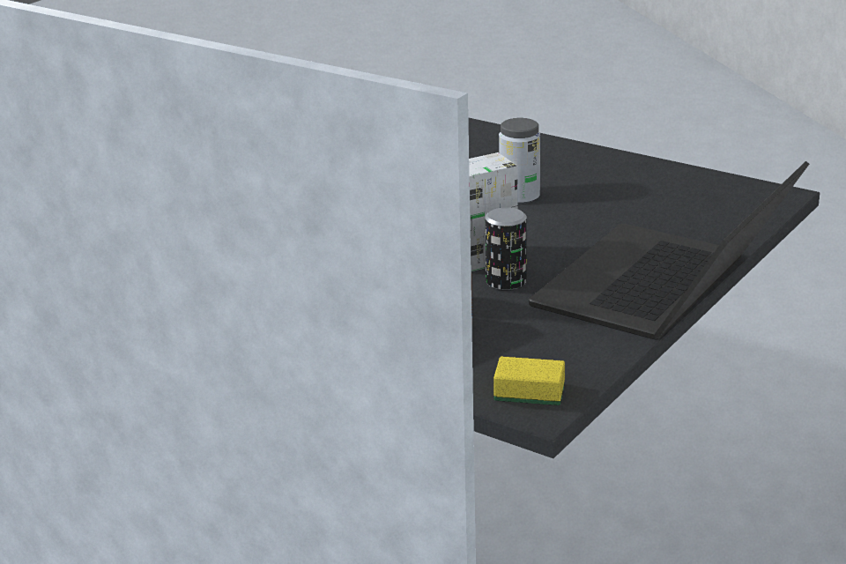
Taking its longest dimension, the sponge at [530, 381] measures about 10 centimeters.
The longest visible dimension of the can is 13 centimeters.
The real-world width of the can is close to 6 centimeters.
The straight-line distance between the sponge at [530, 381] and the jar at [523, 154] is 68 centimeters.
